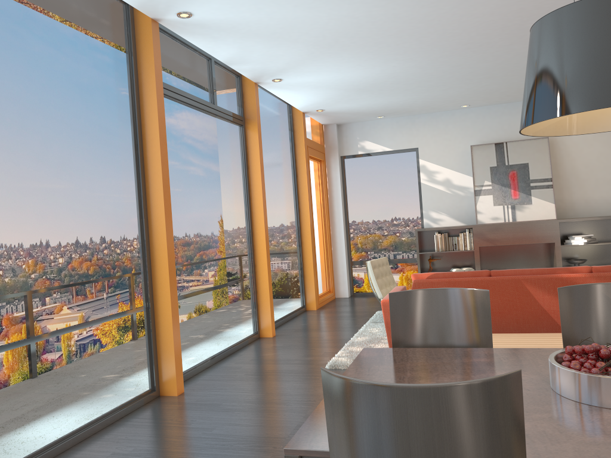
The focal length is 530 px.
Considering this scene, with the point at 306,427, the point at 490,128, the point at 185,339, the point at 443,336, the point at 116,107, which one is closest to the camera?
the point at 306,427

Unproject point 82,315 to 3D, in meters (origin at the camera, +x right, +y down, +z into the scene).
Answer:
(-1.55, 0.63, 3.66)

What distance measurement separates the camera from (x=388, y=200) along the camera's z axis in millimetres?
9516

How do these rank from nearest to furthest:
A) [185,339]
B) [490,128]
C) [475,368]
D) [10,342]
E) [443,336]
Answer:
[475,368] → [443,336] → [10,342] → [185,339] → [490,128]

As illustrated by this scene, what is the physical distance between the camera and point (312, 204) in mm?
8571

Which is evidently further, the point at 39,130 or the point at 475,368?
the point at 39,130

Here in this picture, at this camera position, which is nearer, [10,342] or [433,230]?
[10,342]

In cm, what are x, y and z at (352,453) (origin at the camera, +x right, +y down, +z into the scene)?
(11, 54, 125)

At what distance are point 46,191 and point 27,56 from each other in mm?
854

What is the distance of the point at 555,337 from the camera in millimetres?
3986

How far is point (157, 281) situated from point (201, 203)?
1228 millimetres

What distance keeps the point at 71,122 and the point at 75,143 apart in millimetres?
145

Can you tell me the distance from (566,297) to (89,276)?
304 centimetres

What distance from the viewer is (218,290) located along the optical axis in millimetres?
5626

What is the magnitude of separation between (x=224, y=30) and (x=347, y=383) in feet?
13.9

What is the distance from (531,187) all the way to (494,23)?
407cm

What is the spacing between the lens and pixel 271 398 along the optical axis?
4144 millimetres

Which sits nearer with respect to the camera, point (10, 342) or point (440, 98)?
point (10, 342)

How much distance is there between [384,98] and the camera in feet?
25.7

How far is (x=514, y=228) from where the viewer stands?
8.19 meters

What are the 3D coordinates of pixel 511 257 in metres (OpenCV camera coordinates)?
(3.19, 0.52, 8.22)

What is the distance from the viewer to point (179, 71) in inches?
203

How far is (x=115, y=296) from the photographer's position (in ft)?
13.2
